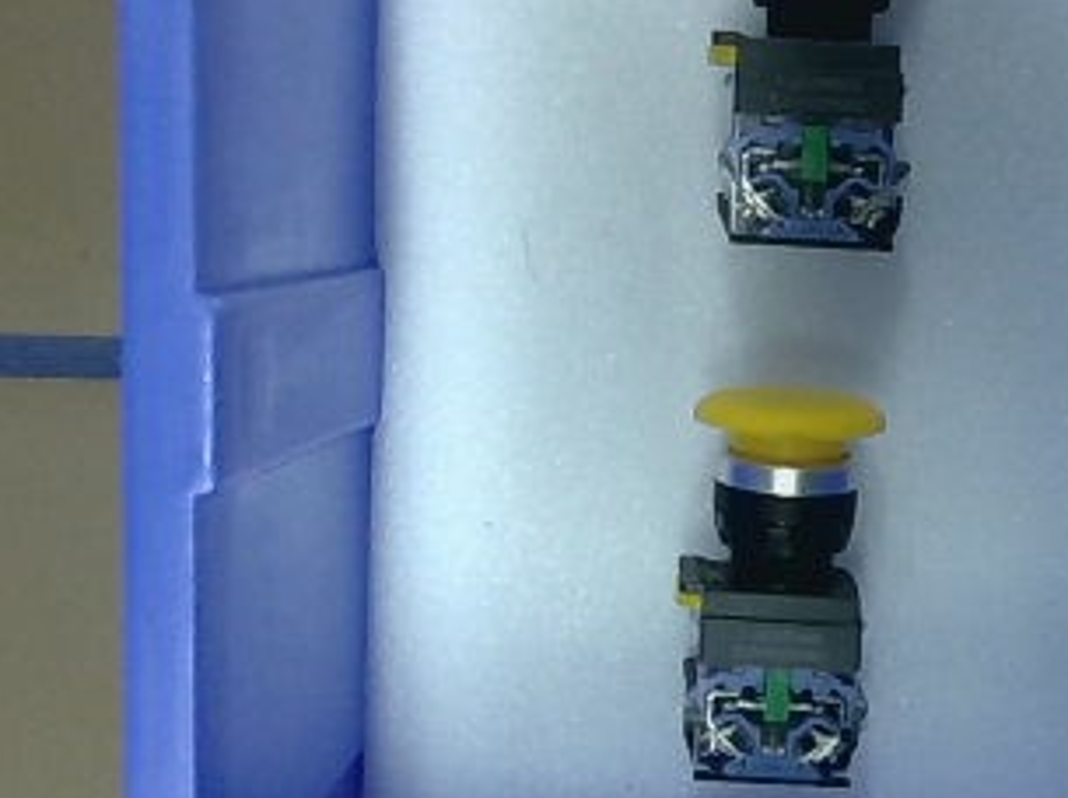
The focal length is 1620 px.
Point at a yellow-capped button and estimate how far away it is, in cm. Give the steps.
Pixel: (779, 421)
Edge pixels: (712, 425), (884, 425)
Apparent size = 884 − 712 = 172 px
Physical size ≈ 3.4 cm
Distance from the camera = focal length × physical size / apparent size = 1620 × 3.4 / 172 = 32.0 cm
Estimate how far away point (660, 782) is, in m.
0.355
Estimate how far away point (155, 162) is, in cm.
23.9
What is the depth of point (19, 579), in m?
0.379
